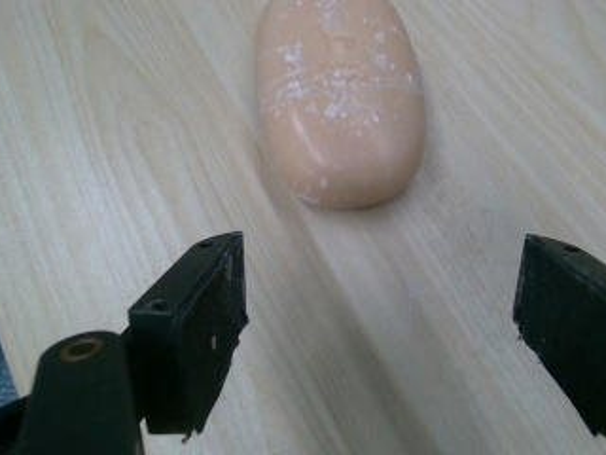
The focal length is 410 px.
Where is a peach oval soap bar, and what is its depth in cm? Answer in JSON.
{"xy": [339, 90], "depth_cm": 13.4}
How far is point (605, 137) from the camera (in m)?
0.160
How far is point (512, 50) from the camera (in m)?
0.171
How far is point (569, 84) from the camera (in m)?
0.166
